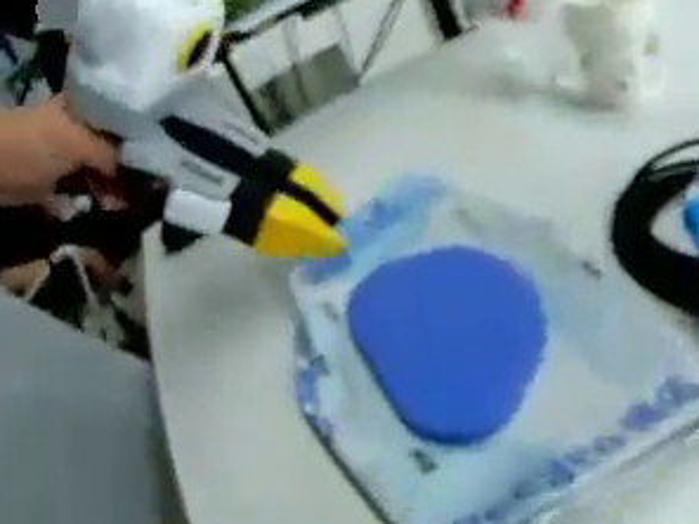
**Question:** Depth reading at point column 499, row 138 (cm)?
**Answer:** 33.2cm

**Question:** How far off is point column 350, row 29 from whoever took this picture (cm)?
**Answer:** 172.1cm

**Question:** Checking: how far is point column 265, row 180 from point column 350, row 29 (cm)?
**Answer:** 166.2cm

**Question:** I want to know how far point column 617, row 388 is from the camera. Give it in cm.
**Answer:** 13.9cm

